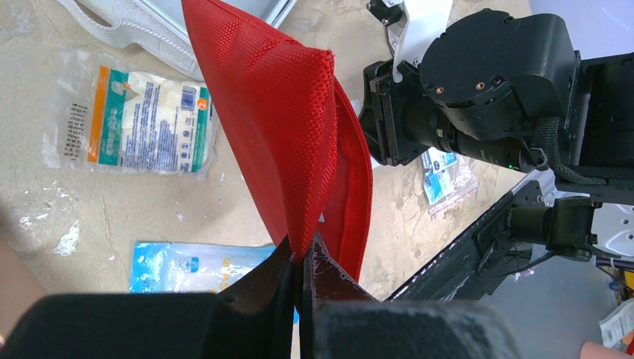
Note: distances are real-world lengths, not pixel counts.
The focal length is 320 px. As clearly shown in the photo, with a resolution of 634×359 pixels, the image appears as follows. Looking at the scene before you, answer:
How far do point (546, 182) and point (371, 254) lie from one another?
431 millimetres

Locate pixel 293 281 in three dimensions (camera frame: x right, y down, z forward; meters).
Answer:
(-0.009, 0.030, 0.096)

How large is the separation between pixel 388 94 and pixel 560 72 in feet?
0.42

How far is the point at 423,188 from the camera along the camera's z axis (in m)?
0.46

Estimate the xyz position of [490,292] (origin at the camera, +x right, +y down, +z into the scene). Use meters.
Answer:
(0.280, 0.182, 0.528)

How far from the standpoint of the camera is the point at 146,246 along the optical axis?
286 millimetres

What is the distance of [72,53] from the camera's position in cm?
25.6

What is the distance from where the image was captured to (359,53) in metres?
0.40

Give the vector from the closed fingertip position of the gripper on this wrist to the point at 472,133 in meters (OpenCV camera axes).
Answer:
(0.103, -0.056, 0.053)

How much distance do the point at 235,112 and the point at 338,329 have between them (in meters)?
0.09

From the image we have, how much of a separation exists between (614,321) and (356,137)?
3.175ft

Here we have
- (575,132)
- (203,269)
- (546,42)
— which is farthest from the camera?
(203,269)

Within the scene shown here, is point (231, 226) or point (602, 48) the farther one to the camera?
point (602, 48)

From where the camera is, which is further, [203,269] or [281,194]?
[203,269]

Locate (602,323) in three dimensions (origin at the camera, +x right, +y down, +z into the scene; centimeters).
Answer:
(65.0, 32.5, 73.5)

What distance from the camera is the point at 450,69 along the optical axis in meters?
0.18

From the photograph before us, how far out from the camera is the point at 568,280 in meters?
0.66

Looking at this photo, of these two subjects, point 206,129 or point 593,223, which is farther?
point 593,223

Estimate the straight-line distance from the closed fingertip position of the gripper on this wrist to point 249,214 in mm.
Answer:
199

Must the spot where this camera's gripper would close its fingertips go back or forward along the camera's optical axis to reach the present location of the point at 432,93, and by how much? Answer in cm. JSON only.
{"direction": "forward", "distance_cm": 3.3}

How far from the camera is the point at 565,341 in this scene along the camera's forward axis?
0.66 meters

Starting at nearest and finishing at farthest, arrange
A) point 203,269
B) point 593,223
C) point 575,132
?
point 575,132 → point 203,269 → point 593,223

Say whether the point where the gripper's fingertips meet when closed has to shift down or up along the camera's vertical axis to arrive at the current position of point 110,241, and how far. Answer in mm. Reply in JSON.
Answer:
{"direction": "down", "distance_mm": 26}

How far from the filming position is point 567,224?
44.5 cm

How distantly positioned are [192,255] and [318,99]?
271 millimetres

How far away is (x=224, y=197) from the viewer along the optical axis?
32.2cm

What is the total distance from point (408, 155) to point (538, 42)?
0.17 m
